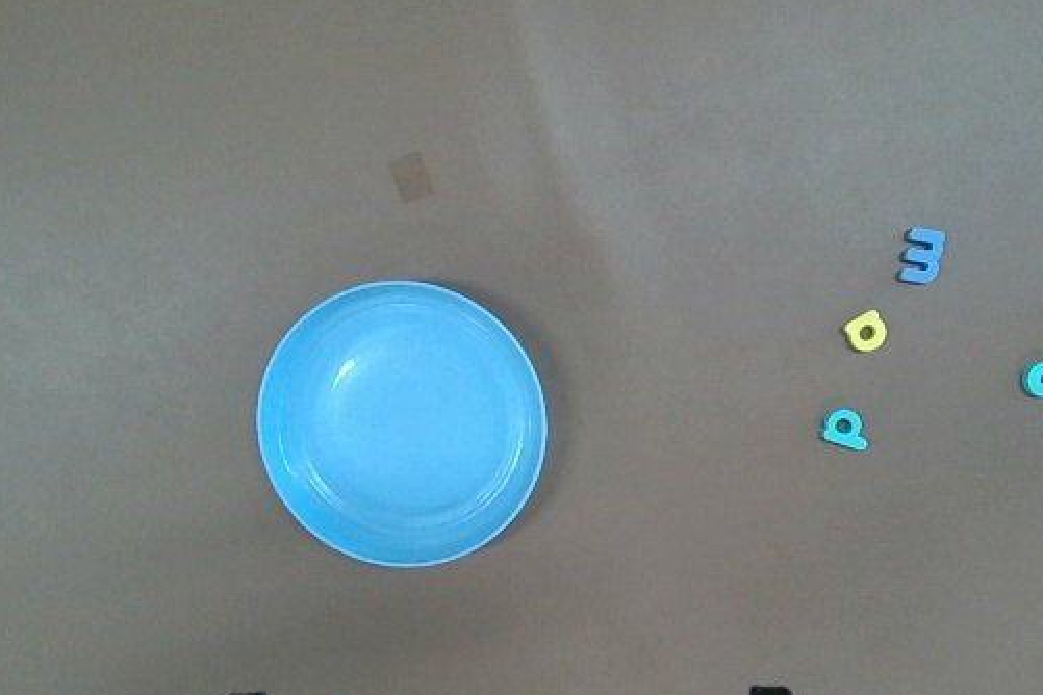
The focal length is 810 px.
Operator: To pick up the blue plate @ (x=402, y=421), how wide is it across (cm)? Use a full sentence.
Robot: Width-wise, the blue plate @ (x=402, y=421) comes in at 19.6 cm.
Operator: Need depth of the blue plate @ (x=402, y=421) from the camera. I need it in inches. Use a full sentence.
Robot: From the lens, the blue plate @ (x=402, y=421) is about 22.4 in away.
